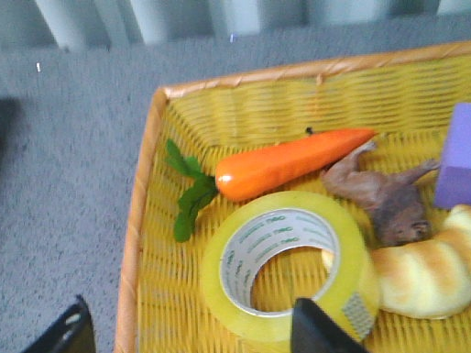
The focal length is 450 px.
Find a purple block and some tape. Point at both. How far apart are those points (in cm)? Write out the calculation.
Purple block: pixel (456, 178), depth ≈ 31.6 cm
Tape: pixel (276, 224), depth ≈ 33.0 cm
Difference across the image ≈ 12.7 cm
Depth difference = 33.0 - 31.6 = 1.4 cm
Total distance = sqrt(difference across the image^2 + depth difference^2) = sqrt(12.7^2 + 1.4^2) = 12.8 cm
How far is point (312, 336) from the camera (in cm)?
9.2
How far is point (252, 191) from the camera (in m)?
0.384
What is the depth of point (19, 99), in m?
0.592
